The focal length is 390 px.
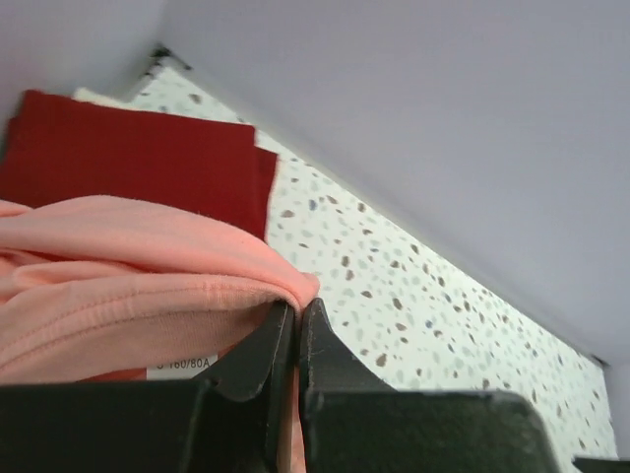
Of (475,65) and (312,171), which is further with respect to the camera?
(312,171)

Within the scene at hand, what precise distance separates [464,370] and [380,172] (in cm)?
36.3

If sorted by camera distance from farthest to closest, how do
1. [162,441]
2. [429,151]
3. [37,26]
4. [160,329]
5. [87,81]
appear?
[429,151] > [87,81] > [37,26] > [160,329] > [162,441]

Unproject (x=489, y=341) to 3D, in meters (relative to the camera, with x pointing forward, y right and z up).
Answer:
(0.708, 0.313, -0.189)

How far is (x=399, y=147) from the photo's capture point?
2.026 feet

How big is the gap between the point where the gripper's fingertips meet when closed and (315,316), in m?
0.034

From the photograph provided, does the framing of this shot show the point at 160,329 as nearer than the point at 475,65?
Yes

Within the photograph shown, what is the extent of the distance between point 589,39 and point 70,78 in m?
0.590

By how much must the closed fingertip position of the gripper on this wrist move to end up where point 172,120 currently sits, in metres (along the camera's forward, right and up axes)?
(0.276, -0.157, 0.157)

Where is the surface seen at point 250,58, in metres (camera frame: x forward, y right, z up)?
(0.569, -0.106, 0.270)

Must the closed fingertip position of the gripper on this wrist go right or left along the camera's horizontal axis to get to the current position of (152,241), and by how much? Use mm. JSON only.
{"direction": "left", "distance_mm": 49}

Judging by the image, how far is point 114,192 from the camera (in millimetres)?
359

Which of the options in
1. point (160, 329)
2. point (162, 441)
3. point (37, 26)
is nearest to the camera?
point (162, 441)

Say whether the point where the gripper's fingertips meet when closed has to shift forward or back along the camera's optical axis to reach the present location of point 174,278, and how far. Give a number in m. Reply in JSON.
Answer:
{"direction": "back", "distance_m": 0.021}

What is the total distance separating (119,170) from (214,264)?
11.93 inches

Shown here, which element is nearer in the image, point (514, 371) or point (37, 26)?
point (37, 26)

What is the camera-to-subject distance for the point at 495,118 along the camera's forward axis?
53.7 centimetres

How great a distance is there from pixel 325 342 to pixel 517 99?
1.746 feet

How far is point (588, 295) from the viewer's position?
0.762 meters

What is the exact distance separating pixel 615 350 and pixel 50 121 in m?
1.138

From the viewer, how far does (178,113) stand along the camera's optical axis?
547mm

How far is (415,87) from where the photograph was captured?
534 mm

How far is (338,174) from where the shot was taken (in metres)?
0.677

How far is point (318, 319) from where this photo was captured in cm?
11.3

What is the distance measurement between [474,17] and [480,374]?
1.797 feet

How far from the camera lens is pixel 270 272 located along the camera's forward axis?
5.08 inches

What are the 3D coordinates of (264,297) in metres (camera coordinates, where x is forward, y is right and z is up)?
(0.127, -0.019, -0.019)
